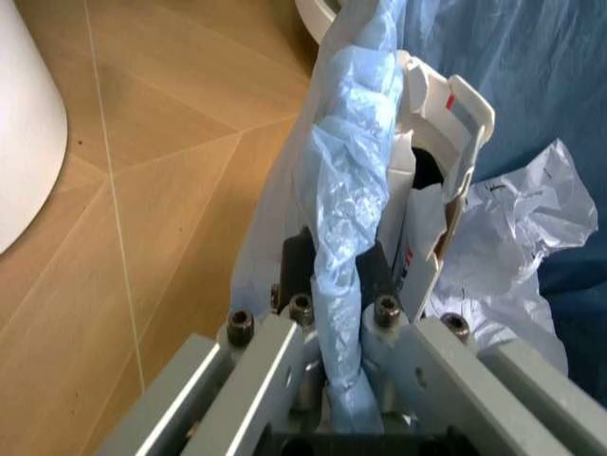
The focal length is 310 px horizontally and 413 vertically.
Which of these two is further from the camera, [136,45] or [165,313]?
[136,45]

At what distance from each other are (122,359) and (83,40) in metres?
0.437

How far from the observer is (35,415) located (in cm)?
33.7

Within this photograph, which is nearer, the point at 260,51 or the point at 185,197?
the point at 185,197

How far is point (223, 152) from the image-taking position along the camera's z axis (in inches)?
19.39

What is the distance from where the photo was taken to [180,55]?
55.4 centimetres

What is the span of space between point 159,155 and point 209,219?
0.385ft

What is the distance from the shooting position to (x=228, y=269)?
1.402ft

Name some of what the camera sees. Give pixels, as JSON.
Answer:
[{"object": "bunched blue bag", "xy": [354, 142]}]

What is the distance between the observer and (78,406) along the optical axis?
34.5 centimetres

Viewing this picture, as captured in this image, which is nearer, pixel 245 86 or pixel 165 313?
pixel 165 313

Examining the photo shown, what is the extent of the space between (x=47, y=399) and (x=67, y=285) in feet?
0.334

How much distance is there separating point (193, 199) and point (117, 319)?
15.7 centimetres

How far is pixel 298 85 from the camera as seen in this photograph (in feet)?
1.858

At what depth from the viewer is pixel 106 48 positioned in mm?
535

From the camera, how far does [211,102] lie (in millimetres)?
526

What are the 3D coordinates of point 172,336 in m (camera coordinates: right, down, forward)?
(-0.164, 0.101, 0.386)

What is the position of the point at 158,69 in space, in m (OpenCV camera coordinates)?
(-0.252, -0.211, 0.536)
